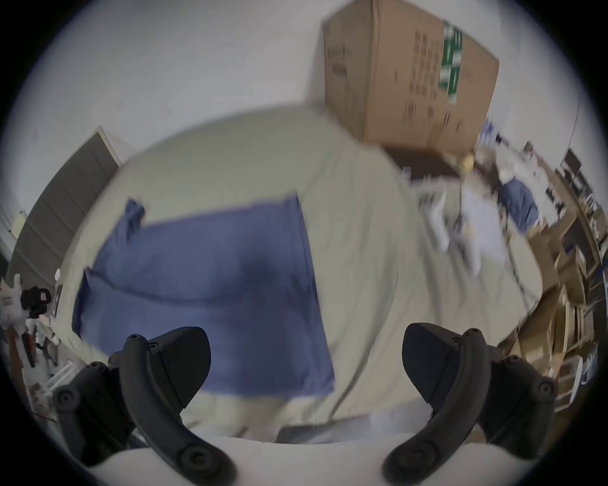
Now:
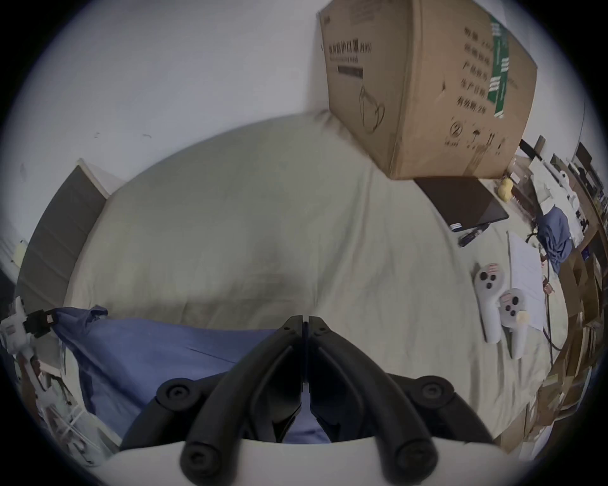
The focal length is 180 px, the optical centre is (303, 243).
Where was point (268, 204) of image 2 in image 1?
[272, 153]
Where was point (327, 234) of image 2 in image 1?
[310, 167]
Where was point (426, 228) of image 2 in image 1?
[382, 169]
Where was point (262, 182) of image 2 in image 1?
[267, 142]
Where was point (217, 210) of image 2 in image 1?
[233, 157]
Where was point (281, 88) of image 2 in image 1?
[286, 82]
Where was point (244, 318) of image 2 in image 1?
[250, 207]
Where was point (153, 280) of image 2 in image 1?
[177, 199]
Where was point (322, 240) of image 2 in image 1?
[306, 170]
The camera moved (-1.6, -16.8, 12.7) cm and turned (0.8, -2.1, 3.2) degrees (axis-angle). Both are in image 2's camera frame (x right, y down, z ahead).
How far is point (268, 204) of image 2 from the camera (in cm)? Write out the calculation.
Same point in image 1: (272, 153)
Lens distortion: too large to triangulate
Depth by eye ≈ 35.0 cm
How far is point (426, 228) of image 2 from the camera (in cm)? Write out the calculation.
Same point in image 1: (382, 169)
Lens distortion: too large to triangulate
Depth by eye ≈ 27.6 cm
